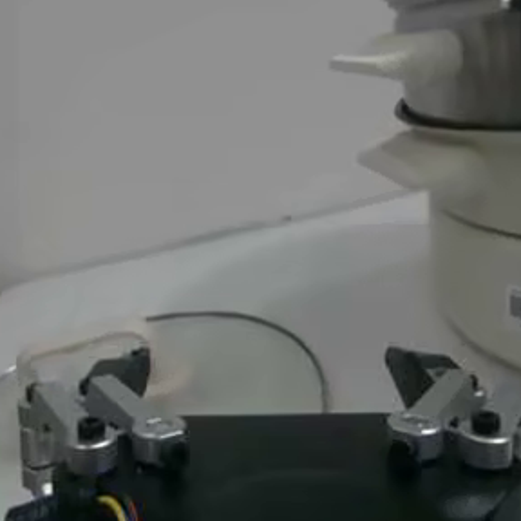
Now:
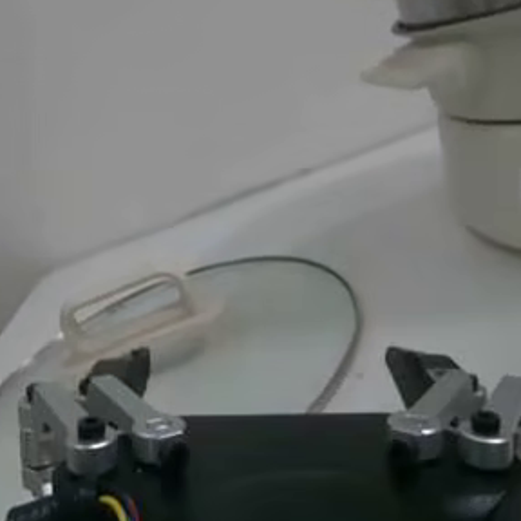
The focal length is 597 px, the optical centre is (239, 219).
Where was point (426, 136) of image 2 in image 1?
[411, 201]
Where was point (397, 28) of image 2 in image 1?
[400, 111]
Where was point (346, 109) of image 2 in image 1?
[334, 164]
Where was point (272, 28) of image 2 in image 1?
[271, 74]
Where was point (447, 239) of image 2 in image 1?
[422, 327]
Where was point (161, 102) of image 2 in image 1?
[149, 132]
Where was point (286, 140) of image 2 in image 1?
[270, 187]
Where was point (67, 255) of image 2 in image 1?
[31, 273]
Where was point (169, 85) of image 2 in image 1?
[159, 117]
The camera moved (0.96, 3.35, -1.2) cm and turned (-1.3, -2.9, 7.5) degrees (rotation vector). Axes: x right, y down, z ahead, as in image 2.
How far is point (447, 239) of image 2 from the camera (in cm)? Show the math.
Same point in image 1: (422, 327)
Lens distortion: small
Without the rotation = (422, 327) rotated by (1.3, 2.9, -7.5) degrees = (467, 288)
Parallax in y = 288 - 239 = 49 px
Pixels from centre = 288 - 219 = 69 px
Depth = (focal length * move down - pixels from centre * move ahead) / parallax = (597 * 3.35 - 69 * (-1.2)) / 49 = (1999.95 - (-82.8)) / 49 = 2082.75 / 49 = 42.5 cm
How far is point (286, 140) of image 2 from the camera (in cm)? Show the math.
Same point in image 1: (270, 187)
Lens distortion: small
Without the rotation = (270, 187) rotated by (1.3, 2.9, -7.5) degrees = (295, 168)
Parallax in y = 168 - 140 = 28 px
Pixels from centre = 168 - 219 = -51 px
Depth = (focal length * move down - pixels from centre * move ahead) / parallax = (597 * 3.35 - (-51) * (-1.2)) / 28 = (1999.95 - 61.2) / 28 = 1938.75 / 28 = 69.2 cm
